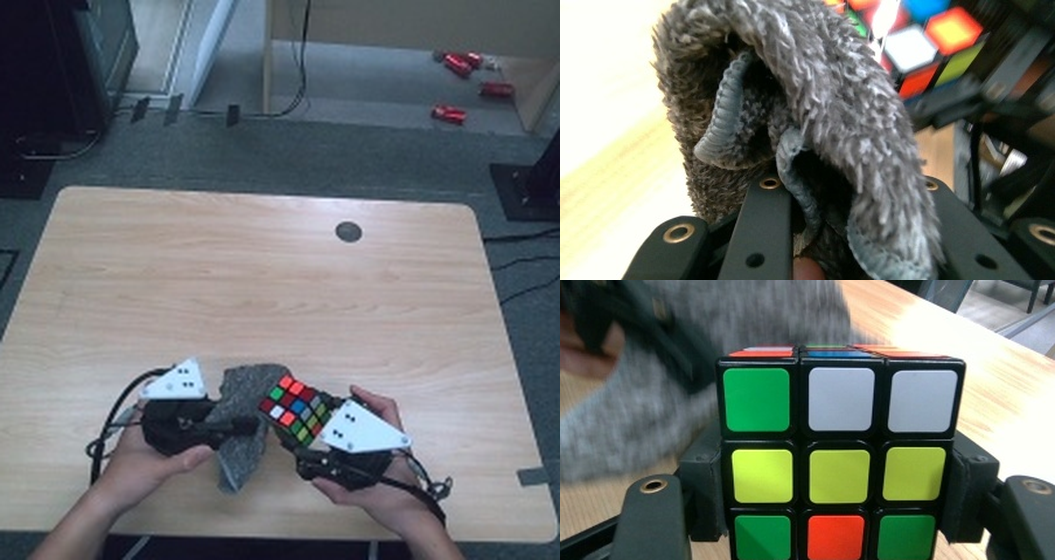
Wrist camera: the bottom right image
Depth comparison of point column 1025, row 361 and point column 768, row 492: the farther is point column 1025, row 361.
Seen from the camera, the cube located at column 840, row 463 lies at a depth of 7.5 cm.
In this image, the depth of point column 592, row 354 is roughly 15.1 cm.
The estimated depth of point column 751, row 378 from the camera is 6.8 cm.
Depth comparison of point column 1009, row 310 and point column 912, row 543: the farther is point column 1009, row 310.
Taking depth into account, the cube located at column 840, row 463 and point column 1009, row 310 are 319.1 cm apart.
